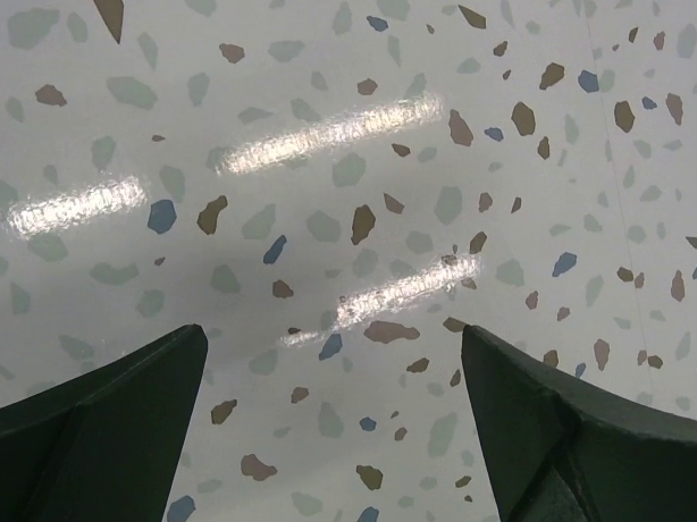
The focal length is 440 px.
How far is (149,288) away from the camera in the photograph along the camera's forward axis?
0.205 metres

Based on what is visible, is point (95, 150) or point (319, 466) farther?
point (319, 466)

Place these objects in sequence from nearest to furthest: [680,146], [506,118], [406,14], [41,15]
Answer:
[41,15] < [406,14] < [506,118] < [680,146]

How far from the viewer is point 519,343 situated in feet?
0.852

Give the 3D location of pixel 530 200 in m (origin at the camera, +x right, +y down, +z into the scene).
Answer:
(0.105, -0.035, 0.252)

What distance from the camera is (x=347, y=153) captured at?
0.222m

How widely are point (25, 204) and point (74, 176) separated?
0.023 metres

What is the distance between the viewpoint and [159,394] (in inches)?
4.46

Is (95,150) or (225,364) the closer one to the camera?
(95,150)

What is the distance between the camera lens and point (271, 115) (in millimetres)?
211

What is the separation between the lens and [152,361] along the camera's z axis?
0.110 metres

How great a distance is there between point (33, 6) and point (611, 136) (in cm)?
30.0

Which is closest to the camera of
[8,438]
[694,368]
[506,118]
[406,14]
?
[8,438]

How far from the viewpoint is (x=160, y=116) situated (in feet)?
0.652

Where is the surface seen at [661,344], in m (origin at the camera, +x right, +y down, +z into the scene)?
(0.209, 0.056, 0.289)

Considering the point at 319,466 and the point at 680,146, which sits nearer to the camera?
the point at 319,466

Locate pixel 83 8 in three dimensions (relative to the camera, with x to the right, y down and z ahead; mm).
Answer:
(-112, -107, 187)

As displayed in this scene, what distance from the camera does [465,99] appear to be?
23.5 cm

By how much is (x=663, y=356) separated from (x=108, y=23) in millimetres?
370

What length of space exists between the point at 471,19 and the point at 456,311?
0.157m

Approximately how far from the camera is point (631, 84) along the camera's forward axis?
0.262 metres

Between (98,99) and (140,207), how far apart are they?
49 mm

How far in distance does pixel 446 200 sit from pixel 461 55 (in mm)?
77
